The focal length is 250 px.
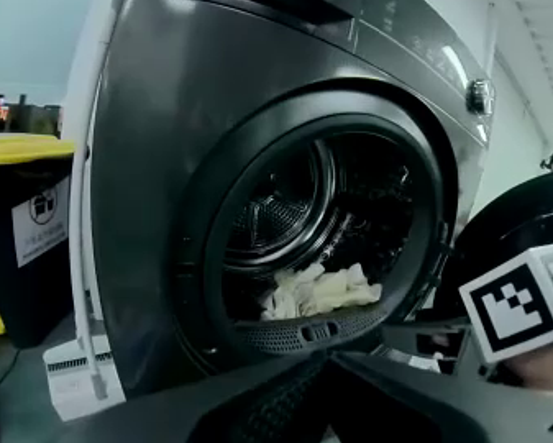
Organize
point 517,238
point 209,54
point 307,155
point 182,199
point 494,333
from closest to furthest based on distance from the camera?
point 494,333
point 209,54
point 182,199
point 517,238
point 307,155

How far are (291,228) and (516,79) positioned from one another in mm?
3395

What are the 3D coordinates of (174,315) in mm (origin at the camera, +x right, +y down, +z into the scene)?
(-108, 96, 247)

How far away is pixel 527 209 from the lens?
0.238m

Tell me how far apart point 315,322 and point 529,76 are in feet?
12.322

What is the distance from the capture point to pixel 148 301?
22.9 cm

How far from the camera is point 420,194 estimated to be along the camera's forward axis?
1.210ft

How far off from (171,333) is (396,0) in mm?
440

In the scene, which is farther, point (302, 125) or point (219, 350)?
point (219, 350)

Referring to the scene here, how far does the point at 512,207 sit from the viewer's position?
0.860ft

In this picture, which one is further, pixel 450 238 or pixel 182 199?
pixel 450 238

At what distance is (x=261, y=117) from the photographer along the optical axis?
8.36 inches

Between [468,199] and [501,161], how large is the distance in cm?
288.7

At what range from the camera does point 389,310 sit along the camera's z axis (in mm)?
420

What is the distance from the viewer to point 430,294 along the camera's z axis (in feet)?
1.382

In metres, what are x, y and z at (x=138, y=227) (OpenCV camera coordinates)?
(-0.118, 0.005, 0.206)

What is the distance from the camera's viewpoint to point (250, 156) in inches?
8.98

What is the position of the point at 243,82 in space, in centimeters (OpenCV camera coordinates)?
(-3.0, -11.4, 19.2)

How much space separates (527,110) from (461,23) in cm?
236.1

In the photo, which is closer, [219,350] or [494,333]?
[494,333]

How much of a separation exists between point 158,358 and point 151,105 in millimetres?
251

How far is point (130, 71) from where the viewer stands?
0.542 feet

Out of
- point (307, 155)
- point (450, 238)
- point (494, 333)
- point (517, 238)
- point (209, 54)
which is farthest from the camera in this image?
point (307, 155)
